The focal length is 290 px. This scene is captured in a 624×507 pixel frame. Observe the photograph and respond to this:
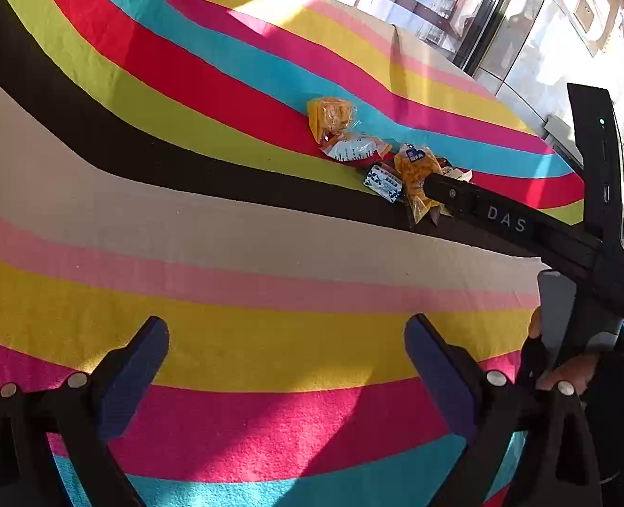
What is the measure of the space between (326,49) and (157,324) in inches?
14.14

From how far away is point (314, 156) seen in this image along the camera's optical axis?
27.8 cm

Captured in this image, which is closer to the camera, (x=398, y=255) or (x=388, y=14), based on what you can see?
(x=398, y=255)

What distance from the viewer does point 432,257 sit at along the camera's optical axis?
0.244 m

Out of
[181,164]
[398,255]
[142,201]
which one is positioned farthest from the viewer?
[398,255]

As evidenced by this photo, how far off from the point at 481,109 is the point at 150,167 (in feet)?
1.695

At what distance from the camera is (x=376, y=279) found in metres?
0.199

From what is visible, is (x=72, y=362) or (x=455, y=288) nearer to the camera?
(x=72, y=362)

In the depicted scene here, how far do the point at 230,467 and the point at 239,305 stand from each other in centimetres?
8.3

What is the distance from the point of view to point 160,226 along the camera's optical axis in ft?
0.512

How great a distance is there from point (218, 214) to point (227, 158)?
66mm

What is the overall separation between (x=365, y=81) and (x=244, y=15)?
183 mm

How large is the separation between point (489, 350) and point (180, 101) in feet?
1.087

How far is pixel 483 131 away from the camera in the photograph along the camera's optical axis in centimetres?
41.8

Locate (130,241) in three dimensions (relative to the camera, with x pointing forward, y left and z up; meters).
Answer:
(0.140, 0.102, 0.005)

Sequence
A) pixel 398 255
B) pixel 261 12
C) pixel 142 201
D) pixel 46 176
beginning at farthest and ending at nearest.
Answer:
pixel 261 12 > pixel 398 255 > pixel 142 201 > pixel 46 176

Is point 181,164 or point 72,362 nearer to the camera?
point 72,362

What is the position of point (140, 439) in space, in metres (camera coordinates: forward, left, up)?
(0.085, 0.068, -0.079)

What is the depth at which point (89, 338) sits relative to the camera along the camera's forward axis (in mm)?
100

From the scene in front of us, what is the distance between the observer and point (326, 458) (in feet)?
0.363

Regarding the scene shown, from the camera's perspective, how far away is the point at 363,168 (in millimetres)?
300

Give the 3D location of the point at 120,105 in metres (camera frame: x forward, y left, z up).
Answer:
(0.157, 0.138, 0.107)

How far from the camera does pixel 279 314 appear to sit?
6.01 inches
